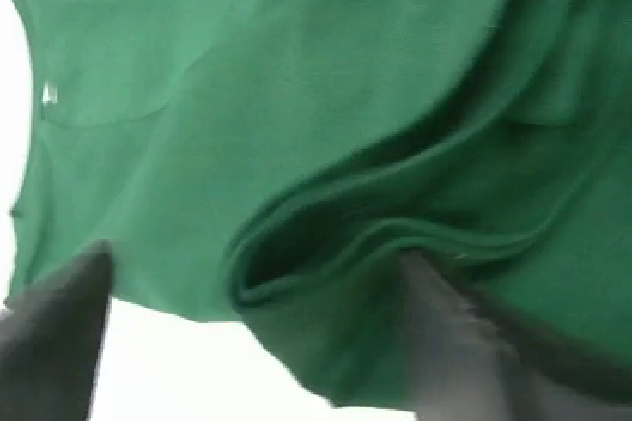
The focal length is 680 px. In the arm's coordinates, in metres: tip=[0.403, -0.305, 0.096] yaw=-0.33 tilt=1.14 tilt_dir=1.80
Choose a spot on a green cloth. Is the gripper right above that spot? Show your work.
Green cloth: pixel (485, 14)
Spot straight below the gripper: (338, 248)
Gap right in the picture: about 0.023 m
Gap up in the picture: about 0.059 m
Picture right, in the arm's axes = (cos(yaw), sin(yaw)) = (cos(-0.33), sin(-0.33)) = (0.946, -0.324)
Picture up, in the arm's axes = (-sin(yaw), cos(yaw)) = (0.324, 0.946)
Move = gap right * picture right + gap up * picture up = 0.023 * (0.946, -0.324) + 0.059 * (0.324, 0.946) = (0.041, 0.048) m
Goal = tip + move = (0.403, -0.305) + (0.041, 0.048) = (0.444, -0.257) m
Length of the move = sqrt(0.041^2 + 0.048^2) = 0.063 m
Lined up (within 0.02 m)? 0.063 >= 0.02, so no
